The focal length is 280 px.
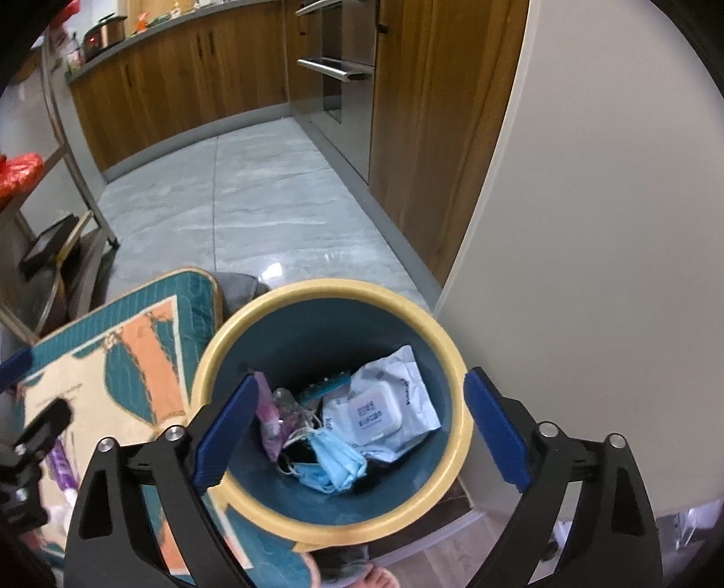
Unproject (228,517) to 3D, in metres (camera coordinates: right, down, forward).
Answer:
(-0.124, 0.201, 0.174)

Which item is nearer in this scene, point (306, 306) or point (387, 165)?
point (306, 306)

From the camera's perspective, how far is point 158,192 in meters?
0.902

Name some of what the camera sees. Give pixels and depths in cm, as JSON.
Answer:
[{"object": "white wipes pack", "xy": [385, 414], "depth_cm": 30.8}, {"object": "bin", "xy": [455, 468], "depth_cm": 19.0}, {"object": "small teal strip", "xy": [328, 387], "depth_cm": 39.2}, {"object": "grey tiled floor", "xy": [254, 190], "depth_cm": 86.2}, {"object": "pink wrapper", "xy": [267, 416], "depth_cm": 31.4}, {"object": "blue face mask", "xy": [337, 459], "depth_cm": 30.4}]

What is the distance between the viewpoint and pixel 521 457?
61 millimetres

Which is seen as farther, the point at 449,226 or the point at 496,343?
the point at 449,226

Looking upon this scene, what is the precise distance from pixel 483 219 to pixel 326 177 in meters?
0.816

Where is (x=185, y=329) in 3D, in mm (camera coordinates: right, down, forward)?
(-215, 37, 287)

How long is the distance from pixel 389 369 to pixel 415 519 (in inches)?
6.70

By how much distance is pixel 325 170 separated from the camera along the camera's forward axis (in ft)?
3.078

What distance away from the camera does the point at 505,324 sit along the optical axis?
0.218m

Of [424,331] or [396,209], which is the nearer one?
[424,331]

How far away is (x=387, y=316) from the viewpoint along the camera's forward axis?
0.982 ft

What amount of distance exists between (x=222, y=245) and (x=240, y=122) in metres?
1.027

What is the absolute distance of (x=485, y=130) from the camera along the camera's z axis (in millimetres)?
277

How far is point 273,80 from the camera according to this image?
1105 millimetres

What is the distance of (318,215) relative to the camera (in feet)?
2.555

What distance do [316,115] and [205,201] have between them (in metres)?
0.526
